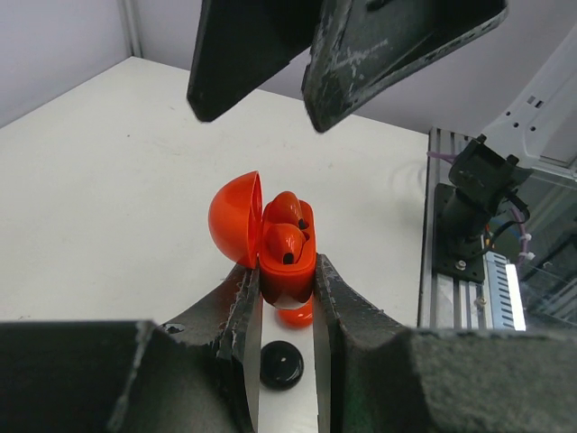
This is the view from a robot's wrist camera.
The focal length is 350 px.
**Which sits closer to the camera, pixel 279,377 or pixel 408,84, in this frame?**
Pixel 279,377

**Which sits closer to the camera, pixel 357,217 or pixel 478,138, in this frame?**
Pixel 478,138

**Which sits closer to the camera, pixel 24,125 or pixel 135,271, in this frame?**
Pixel 135,271

